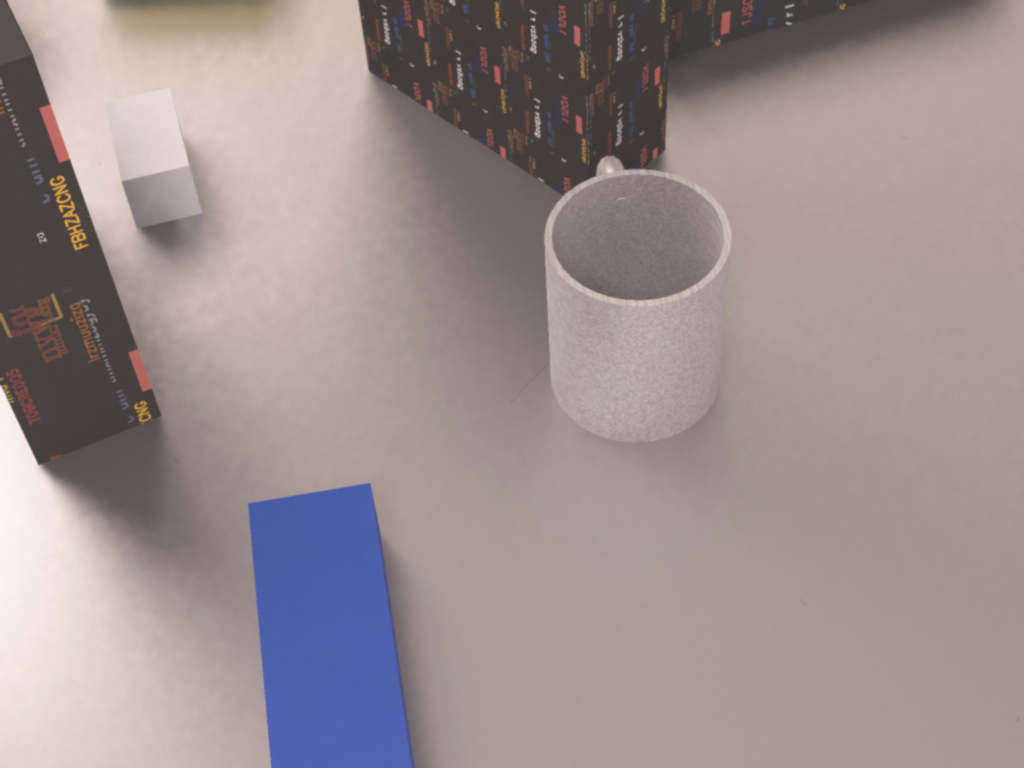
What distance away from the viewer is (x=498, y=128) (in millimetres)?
828

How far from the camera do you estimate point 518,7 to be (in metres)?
0.75

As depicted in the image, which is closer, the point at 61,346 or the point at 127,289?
the point at 61,346

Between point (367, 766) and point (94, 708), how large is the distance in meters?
0.13

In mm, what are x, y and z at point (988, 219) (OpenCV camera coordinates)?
(231, -80, 800)

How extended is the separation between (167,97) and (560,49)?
0.702 ft

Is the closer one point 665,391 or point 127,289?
point 665,391

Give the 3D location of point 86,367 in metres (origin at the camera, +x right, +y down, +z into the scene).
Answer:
(-0.182, -0.007, 0.705)

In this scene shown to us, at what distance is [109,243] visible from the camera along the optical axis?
818 mm

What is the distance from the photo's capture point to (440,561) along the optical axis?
0.69 metres

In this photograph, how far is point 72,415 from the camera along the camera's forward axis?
0.72 meters

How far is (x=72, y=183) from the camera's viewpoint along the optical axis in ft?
2.07

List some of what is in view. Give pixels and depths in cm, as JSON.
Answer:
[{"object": "mug", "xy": [635, 343], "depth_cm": 67.4}]

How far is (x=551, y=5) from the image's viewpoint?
2.401 feet

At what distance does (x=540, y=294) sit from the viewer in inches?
30.87

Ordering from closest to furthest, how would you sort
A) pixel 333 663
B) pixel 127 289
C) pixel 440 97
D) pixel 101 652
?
pixel 333 663 < pixel 101 652 < pixel 127 289 < pixel 440 97

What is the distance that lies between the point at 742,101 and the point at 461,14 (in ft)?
0.54

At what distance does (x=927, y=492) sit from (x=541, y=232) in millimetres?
228
